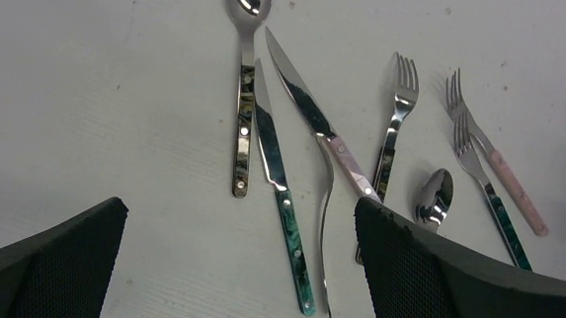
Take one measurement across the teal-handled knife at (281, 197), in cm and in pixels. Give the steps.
Real size ≈ 21.4 cm
Opposite edges: (254, 82), (309, 315)
Size in pixels = √((309 − 254)² + (315 − 82)²) = 239 px
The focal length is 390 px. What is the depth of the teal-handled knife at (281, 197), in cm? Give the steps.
Distance from the camera = focal length × real size / size in pixels = 390 × 21.4 / 239 = 34.9 cm
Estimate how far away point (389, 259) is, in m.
0.111
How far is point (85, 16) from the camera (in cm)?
31.4
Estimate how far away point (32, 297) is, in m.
0.091
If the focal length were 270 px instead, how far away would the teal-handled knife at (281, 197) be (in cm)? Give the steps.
Distance from the camera = focal length × real size / size in pixels = 270 × 21.4 / 239 = 24.2 cm
